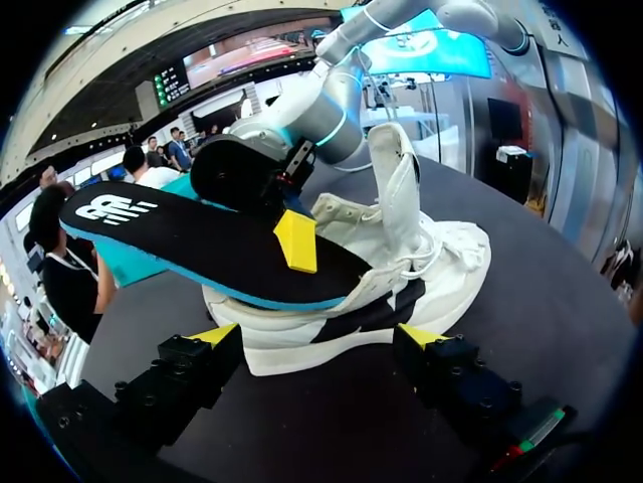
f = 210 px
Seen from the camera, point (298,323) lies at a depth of 5.2 in.
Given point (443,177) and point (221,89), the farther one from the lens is point (221,89).
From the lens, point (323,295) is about 5.0 in away.
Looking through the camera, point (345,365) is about 6.6 in away.
